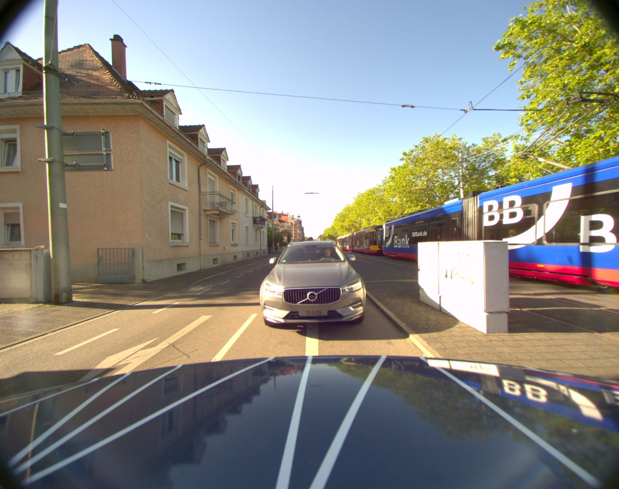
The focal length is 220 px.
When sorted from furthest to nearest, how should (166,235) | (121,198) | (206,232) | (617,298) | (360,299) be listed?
1. (206,232)
2. (166,235)
3. (121,198)
4. (617,298)
5. (360,299)

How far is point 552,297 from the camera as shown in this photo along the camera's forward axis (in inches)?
230

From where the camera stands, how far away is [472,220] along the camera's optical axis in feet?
29.2

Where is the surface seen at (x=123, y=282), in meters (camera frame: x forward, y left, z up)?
(8.88, 7.65, -1.47)

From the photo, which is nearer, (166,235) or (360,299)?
(360,299)

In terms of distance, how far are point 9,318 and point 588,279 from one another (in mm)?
14092

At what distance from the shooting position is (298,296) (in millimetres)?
3418

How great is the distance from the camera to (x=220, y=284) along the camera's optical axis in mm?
9881

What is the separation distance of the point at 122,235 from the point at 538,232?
16.9 m

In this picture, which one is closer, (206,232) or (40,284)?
(40,284)

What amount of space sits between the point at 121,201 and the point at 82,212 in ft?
5.63

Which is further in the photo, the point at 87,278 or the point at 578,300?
the point at 87,278

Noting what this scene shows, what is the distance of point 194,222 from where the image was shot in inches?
529

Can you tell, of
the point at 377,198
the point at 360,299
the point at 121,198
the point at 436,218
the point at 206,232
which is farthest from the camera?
the point at 377,198

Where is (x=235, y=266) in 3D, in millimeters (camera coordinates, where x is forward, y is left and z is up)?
(16916, 5845, -1542)

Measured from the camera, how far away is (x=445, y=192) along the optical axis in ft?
95.1

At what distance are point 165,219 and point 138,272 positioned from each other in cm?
299

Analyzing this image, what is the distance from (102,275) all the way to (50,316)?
442 centimetres

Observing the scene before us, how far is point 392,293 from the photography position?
22.1 feet

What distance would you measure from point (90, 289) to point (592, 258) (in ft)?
52.0

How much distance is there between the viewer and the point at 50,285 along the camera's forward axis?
5.76m

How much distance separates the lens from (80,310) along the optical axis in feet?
19.5

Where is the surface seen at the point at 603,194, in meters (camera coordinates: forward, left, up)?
(5.18, -6.99, 1.24)
